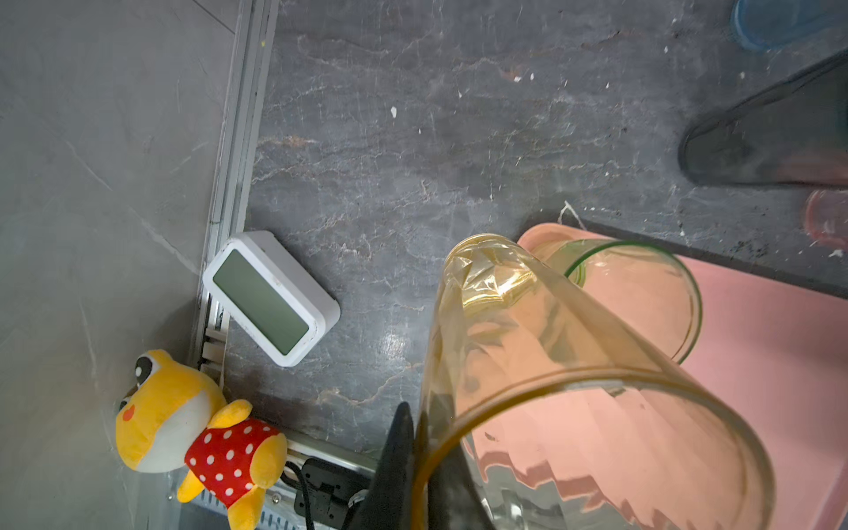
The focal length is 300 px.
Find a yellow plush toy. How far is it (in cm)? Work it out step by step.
Location: (178, 425)
Opposite edges: (124, 398), (272, 484)
Span in the image = √((272 − 124)² + (484 − 398)²) = 171 px
Real span ≈ 18.6 cm
Depth = focal length × real span ÷ span in the image = 300 × 18.6 ÷ 171 = 32.6 cm
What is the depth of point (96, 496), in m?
0.360
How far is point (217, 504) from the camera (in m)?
0.396
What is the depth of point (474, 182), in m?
0.316
